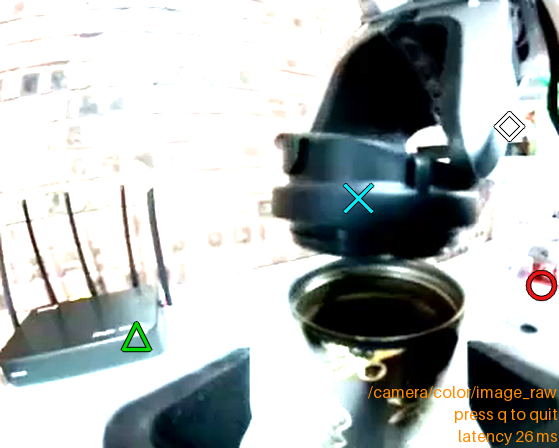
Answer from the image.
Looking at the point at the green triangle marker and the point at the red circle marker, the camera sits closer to the point at the green triangle marker.
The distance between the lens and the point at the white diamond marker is 8 cm.
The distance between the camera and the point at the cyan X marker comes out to 8 cm.
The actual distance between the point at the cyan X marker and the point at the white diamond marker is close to 8 cm.
